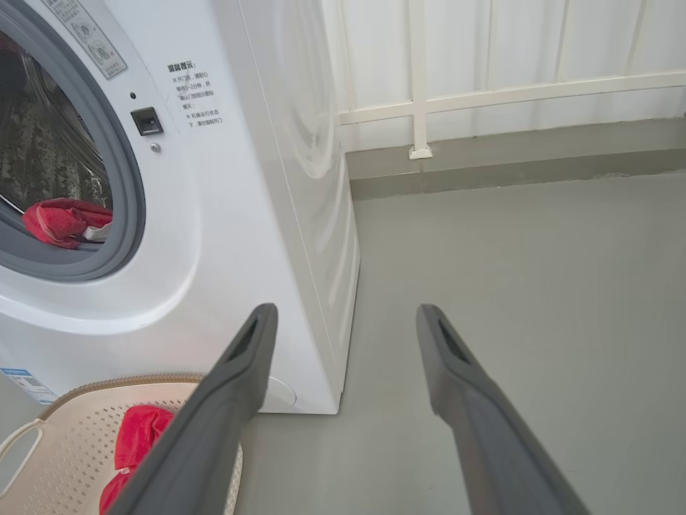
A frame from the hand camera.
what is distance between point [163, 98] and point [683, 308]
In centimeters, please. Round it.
approx. 88 cm
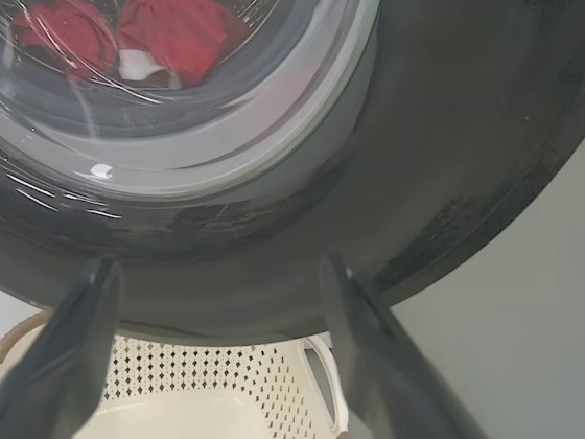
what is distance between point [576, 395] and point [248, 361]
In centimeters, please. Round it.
approx. 46 cm
